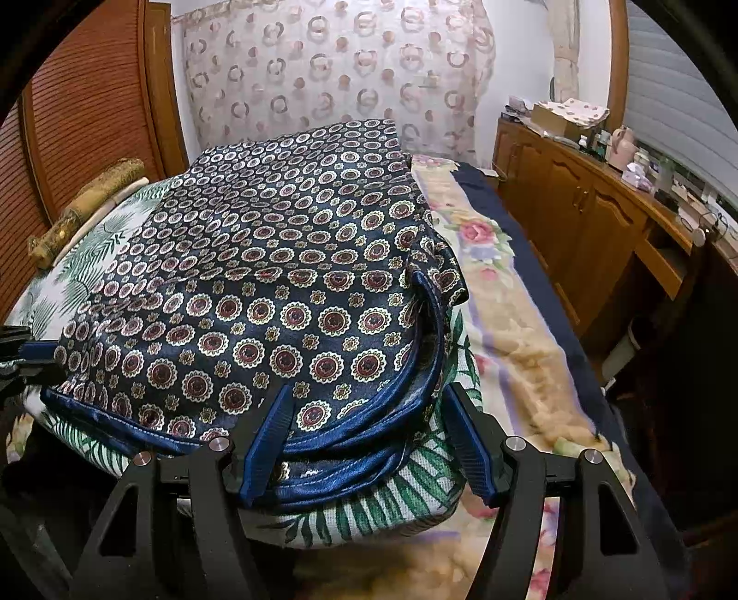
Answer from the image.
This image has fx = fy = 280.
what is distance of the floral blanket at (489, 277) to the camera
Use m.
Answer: It's about 0.630 meters away.
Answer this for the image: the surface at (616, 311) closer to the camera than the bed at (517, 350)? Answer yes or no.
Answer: no
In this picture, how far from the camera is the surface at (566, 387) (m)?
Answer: Roughly 0.420 meters.
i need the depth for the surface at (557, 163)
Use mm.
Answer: The surface at (557, 163) sits about 1074 millimeters away.
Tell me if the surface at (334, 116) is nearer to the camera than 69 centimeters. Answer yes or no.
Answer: no
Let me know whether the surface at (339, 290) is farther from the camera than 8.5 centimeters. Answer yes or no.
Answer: yes
